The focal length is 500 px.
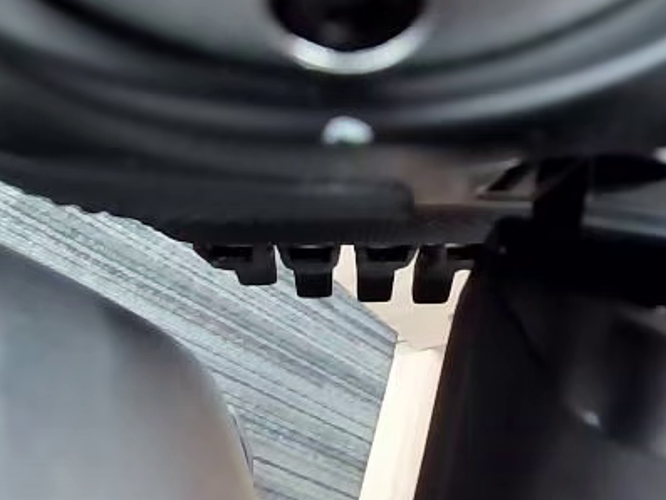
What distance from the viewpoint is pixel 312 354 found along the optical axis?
56.4 centimetres

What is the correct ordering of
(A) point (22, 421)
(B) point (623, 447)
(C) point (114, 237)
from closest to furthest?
(B) point (623, 447) < (A) point (22, 421) < (C) point (114, 237)

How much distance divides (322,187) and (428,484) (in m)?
0.040

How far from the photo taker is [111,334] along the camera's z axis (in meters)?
0.075

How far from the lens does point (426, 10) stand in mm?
49

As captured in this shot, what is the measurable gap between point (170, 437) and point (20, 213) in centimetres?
46.3

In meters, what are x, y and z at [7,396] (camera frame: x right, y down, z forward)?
(-0.041, 0.019, 0.064)

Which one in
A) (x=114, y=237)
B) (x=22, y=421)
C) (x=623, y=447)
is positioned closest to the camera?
(x=623, y=447)

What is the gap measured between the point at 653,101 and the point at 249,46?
0.041 meters

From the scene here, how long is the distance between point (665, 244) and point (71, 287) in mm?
83

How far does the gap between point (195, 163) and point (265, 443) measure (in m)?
0.488

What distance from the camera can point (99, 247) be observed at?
487 mm

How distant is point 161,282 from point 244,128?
47.8 centimetres

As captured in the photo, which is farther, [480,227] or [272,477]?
[272,477]

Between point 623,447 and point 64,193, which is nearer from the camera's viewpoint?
point 623,447

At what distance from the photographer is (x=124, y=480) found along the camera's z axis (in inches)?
2.67

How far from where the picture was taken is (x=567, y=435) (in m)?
0.044

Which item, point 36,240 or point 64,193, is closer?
point 64,193

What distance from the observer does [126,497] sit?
0.220 feet

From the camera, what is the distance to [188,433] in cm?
7.7

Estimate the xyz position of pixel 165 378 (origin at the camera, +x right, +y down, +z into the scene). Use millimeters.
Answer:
(-26, 20, 78)

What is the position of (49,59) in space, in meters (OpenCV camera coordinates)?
(-0.028, -0.019, 0.055)

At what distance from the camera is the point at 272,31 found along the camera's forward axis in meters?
0.052
